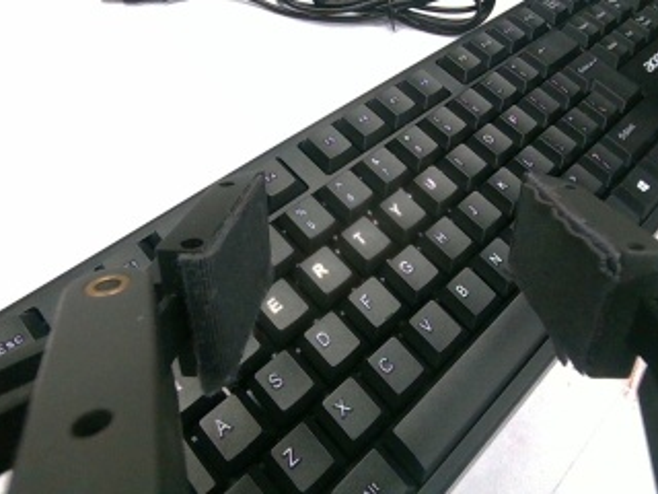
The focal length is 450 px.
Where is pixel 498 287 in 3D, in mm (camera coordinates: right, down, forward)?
(59, 14, 152)

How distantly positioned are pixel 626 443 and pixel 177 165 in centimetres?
20.1

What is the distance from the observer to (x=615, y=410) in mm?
151

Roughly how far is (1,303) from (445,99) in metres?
0.189

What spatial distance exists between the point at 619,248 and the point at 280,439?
3.91 inches

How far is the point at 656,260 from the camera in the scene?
7.0cm

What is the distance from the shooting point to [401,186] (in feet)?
0.570

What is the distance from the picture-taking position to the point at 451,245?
0.515ft

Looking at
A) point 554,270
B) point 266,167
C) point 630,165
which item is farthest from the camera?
point 630,165

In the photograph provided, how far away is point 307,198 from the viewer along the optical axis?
0.163 m

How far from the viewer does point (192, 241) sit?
0.083m

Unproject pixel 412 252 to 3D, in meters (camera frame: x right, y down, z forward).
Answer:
(0.029, 0.002, 0.155)

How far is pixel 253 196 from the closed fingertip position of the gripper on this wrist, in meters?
0.031

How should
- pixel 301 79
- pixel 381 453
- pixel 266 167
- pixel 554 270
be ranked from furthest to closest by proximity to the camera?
pixel 301 79, pixel 266 167, pixel 381 453, pixel 554 270

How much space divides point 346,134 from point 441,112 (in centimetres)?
4.3

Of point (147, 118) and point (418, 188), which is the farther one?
point (147, 118)

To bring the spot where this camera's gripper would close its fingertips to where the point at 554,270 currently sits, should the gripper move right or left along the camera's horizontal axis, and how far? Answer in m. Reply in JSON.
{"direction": "right", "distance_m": 0.034}

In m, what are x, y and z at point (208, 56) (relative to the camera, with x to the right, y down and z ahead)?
(-0.060, -0.096, 0.229)

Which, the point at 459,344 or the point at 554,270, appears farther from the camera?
the point at 459,344

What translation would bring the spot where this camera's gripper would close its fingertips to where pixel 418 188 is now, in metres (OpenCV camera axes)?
(0.022, -0.018, 0.062)

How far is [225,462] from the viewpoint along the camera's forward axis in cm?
12.1

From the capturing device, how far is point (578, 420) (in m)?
0.149

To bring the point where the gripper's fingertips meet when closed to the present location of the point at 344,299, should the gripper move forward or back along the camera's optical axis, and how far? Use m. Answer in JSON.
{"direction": "forward", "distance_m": 0.042}

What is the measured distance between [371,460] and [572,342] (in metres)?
0.068

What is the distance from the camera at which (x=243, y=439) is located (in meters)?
0.124

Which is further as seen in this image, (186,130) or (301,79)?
(301,79)

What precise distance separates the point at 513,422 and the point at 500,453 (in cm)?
1.1
